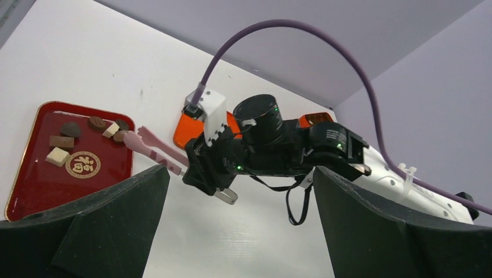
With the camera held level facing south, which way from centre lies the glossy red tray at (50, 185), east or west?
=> East.
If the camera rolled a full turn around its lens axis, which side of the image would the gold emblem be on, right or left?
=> Left.
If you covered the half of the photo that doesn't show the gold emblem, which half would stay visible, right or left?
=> Left.
